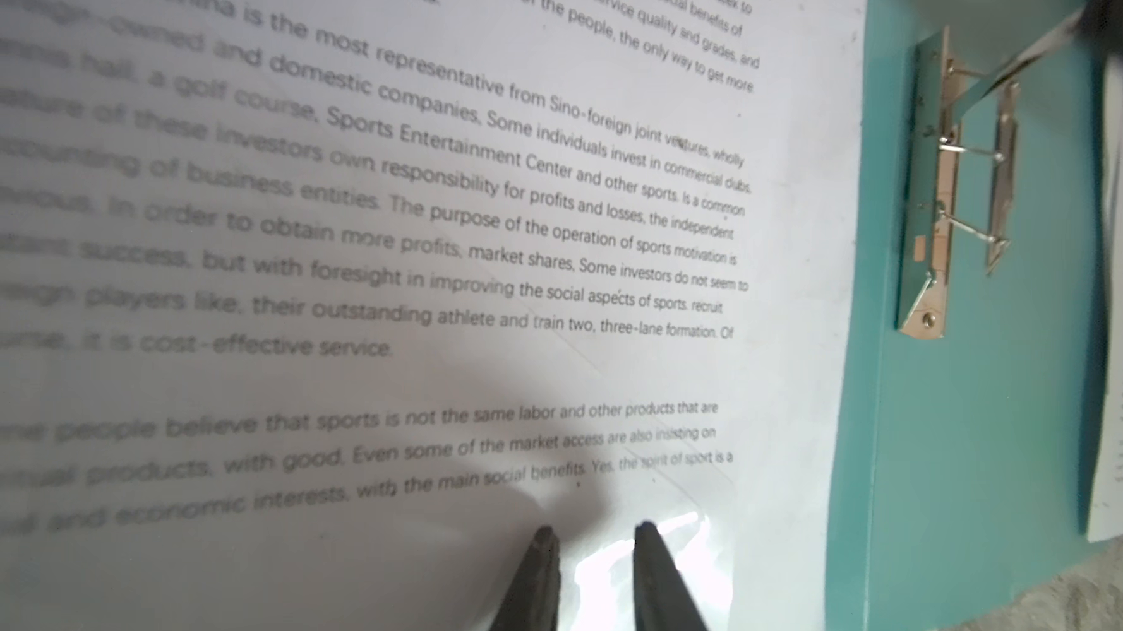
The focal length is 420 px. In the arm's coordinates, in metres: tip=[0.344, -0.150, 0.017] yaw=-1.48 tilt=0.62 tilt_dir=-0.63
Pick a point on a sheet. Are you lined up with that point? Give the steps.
Sheet: at (427, 188)
Going straight down, the gripper lands at: (578, 535)
Gap right in the picture: about -0.034 m
Gap up in the picture: about 0.072 m
Picture right, in the arm's axes = (cos(yaw), sin(yaw)) = (cos(-1.48), sin(-1.48)) = (0.091, -0.996)
Picture up, in the arm's axes = (-sin(yaw), cos(yaw)) = (0.996, 0.091)
Move = gap right * picture right + gap up * picture up = -0.034 * (0.091, -0.996) + 0.072 * (0.996, 0.091) = (0.069, 0.040) m
Target = tip + move = (0.344, -0.150) + (0.069, 0.040) = (0.413, -0.110) m
Distance to move = sqrt(0.069^2 + 0.040^2) = 0.080 m
Lined up (within 0.02 m)? 0.080 >= 0.02, so no
